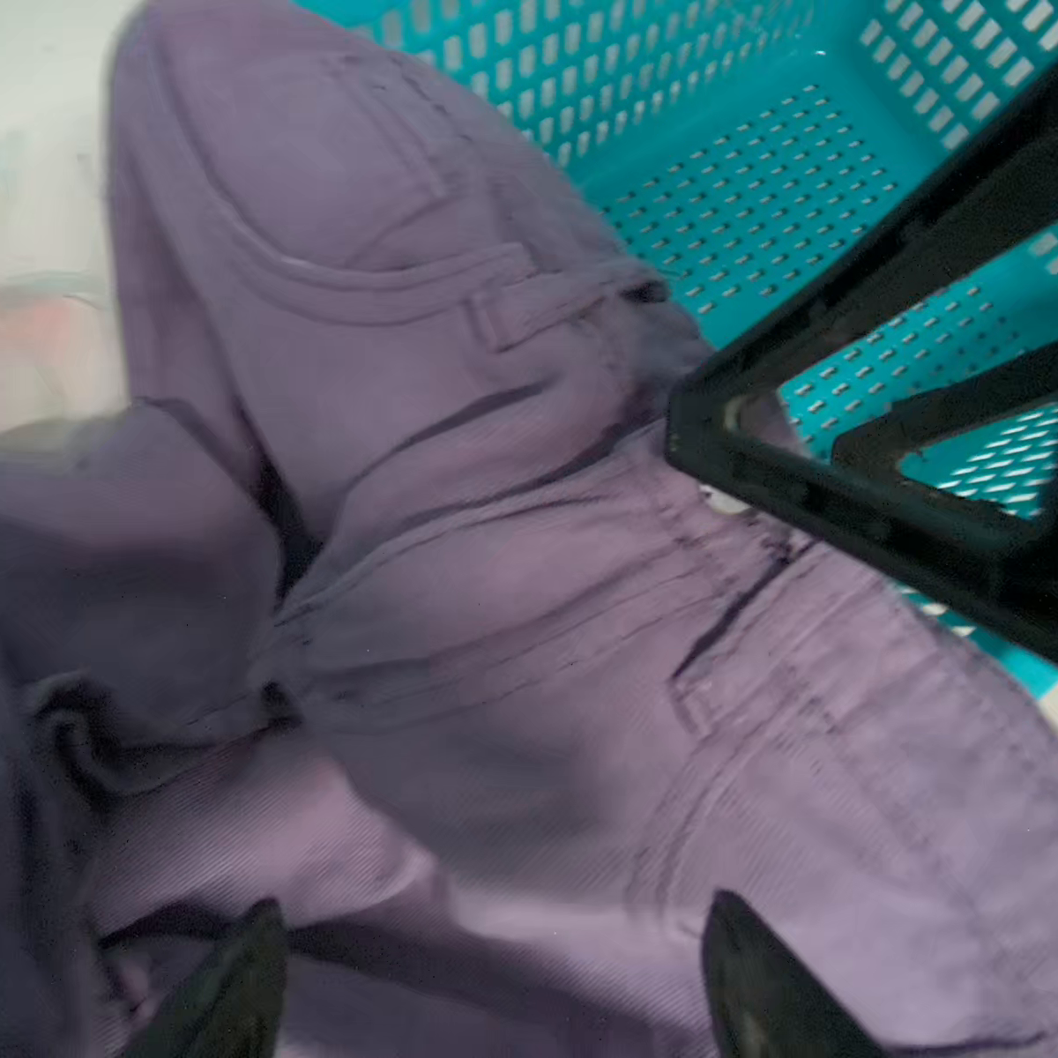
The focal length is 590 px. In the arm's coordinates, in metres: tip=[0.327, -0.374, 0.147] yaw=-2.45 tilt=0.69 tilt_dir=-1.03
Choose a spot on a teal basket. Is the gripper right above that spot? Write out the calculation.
Teal basket: at (746, 126)
Spot straight below the gripper: (446, 789)
Error right in the picture ~ 0.145 m
Error up in the picture ~ 0.289 m
Picture right, in the arm's axes = (cos(yaw), sin(yaw)) = (cos(-2.45), sin(-2.45)) = (-0.770, -0.638)
Picture up, in the arm's axes = (-sin(yaw), cos(yaw)) = (0.638, -0.770)
Move = error right * picture right + error up * picture up = 0.145 * (-0.770, -0.638) + 0.289 * (0.638, -0.770) = (0.073, -0.315) m
Target = tip + move = (0.327, -0.374) + (0.073, -0.315) = (0.400, -0.689) m
Length of the move = sqrt(0.073**2 + (-0.315)**2) = 0.323 m
Lined up (within 0.02 m)? 0.323 >= 0.02, so no
